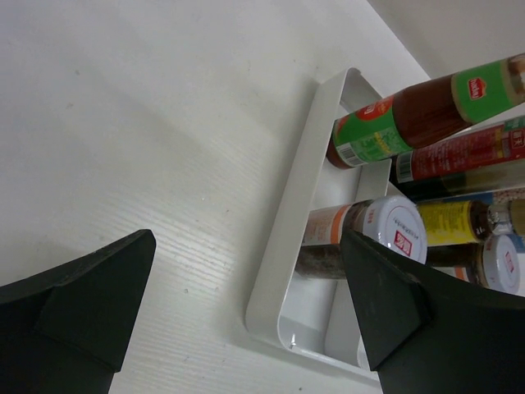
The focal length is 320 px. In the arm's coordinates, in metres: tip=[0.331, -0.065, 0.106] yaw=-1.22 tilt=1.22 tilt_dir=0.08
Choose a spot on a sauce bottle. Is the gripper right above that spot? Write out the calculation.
Sauce bottle: pixel (432, 110)
Where the gripper would land: (169, 252)
Error right in the image ~ 0.154 m
Error up in the image ~ 0.107 m
Image right, in the arm's axes = (cos(yaw), sin(yaw)) = (cos(-1.22), sin(-1.22)) = (0.344, -0.939)
Image up, in the arm's axes = (-sin(yaw), cos(yaw)) = (0.939, 0.344)
Move = error right * image right + error up * image up = 0.154 * (0.344, -0.939) + 0.107 * (0.939, 0.344) = (0.153, -0.108) m
Target = tip + move = (0.331, -0.065) + (0.153, -0.108) = (0.484, -0.173) m
Distance to move = sqrt(0.153**2 + (-0.108)**2) = 0.187 m
Lined up (within 0.02 m)? 0.187 >= 0.02, so no
